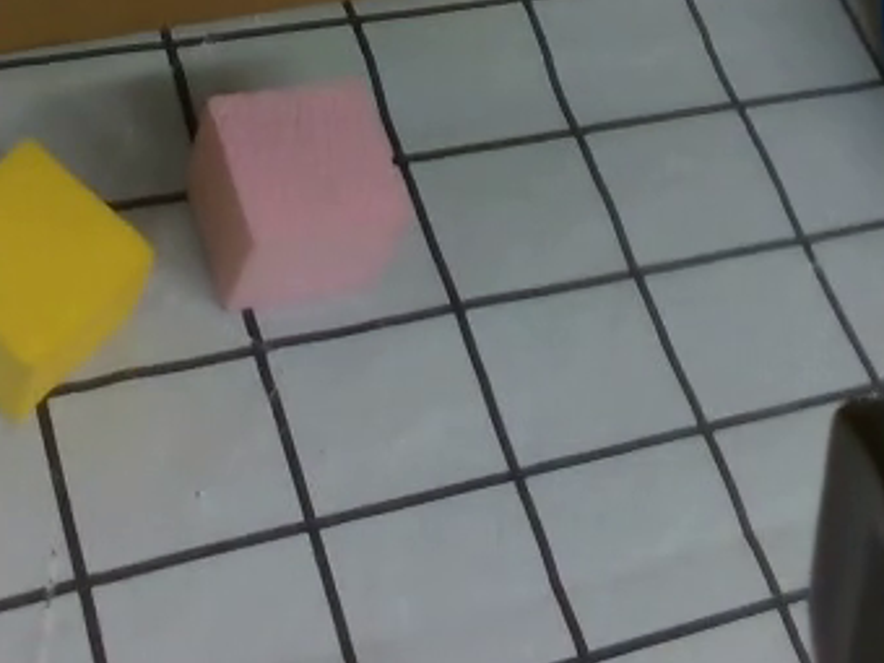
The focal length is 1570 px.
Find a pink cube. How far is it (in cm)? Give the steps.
Pixel: (297, 188)
Edge pixels: (279, 93), (318, 295)
Apparent span = √((318 - 279)² + (295 - 93)²) = 206 px
Real span ≈ 4.6 cm
Depth = focal length · real span / apparent span = 1570 · 4.6 / 206 = 35.1 cm
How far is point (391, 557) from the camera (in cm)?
32.7
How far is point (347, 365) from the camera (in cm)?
34.7
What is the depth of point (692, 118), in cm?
40.6
